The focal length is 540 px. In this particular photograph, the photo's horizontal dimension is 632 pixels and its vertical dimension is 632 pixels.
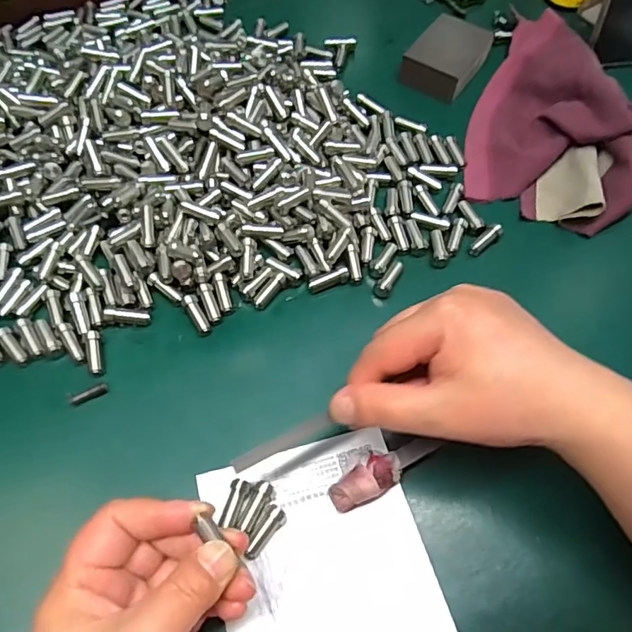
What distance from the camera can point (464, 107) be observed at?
0.449 m

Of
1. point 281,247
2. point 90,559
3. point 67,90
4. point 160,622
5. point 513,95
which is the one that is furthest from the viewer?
point 513,95

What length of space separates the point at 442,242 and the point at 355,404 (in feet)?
0.535

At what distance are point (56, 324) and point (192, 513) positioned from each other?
0.165m

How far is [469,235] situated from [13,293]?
30.4 cm

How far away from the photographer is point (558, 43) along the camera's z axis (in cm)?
46.4

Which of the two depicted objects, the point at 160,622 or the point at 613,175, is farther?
the point at 613,175

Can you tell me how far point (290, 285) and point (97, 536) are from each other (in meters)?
0.188

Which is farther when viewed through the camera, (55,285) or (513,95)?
(513,95)

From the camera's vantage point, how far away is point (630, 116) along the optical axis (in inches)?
15.51

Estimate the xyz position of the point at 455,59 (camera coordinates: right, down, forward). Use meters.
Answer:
(0.114, -0.211, 0.450)

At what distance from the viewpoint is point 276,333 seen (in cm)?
34.0

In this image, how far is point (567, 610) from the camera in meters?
0.261

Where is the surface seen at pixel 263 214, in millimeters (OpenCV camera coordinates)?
(-36, -69, 364)

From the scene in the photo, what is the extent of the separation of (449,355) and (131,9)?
1.480 ft

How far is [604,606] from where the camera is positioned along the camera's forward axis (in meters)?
0.262

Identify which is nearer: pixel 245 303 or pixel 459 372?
pixel 459 372

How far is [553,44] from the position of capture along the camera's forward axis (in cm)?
46.6

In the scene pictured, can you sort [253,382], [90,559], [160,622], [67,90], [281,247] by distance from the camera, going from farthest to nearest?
1. [67,90]
2. [281,247]
3. [253,382]
4. [90,559]
5. [160,622]

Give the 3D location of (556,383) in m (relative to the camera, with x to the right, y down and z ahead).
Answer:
(0.103, 0.029, 0.234)

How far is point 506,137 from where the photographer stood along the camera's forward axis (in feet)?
1.381

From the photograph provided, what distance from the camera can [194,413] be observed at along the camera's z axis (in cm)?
31.4

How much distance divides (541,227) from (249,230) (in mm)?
211
